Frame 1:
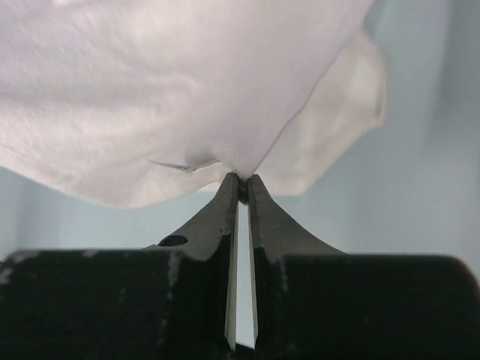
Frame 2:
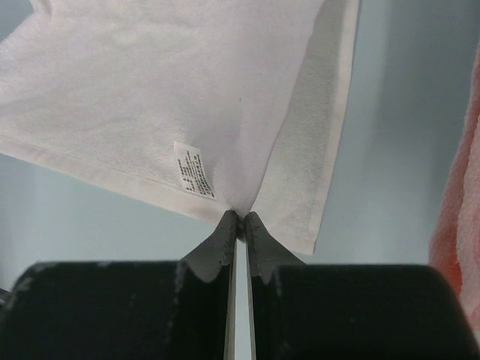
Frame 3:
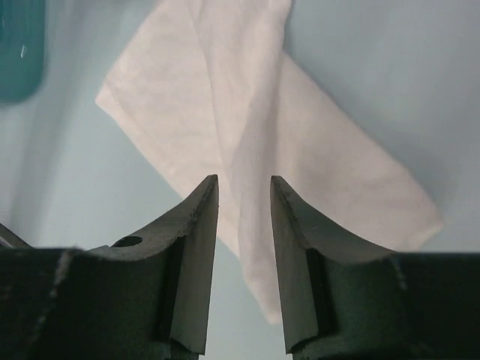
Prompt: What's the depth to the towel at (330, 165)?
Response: 258 mm

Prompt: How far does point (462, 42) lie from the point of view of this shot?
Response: 227 mm

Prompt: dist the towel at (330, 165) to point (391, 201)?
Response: 61 mm

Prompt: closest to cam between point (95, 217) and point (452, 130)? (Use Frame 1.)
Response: Point (452, 130)

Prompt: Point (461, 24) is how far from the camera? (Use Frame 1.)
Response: 304 mm

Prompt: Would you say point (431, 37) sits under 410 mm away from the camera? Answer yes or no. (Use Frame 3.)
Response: Yes

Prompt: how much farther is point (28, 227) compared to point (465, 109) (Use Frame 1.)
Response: 178 mm

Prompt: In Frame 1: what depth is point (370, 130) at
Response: 321 mm

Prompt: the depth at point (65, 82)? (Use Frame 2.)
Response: 336 mm

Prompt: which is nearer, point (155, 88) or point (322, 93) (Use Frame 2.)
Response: Point (322, 93)

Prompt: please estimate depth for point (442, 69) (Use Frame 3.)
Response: 231 mm

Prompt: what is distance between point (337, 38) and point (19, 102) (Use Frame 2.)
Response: 365 mm

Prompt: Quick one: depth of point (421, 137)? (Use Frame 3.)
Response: 242 mm

